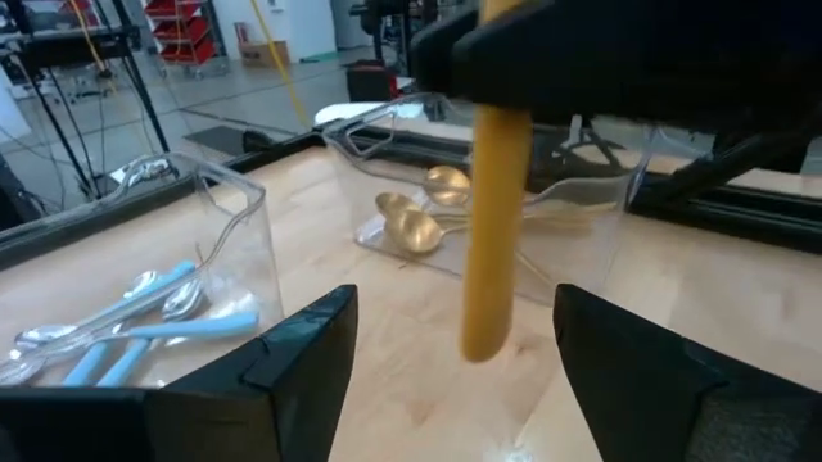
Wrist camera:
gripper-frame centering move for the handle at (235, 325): 14.3 centimeters to the left, 11.2 centimeters down
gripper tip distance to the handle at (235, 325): 24.8 centimeters
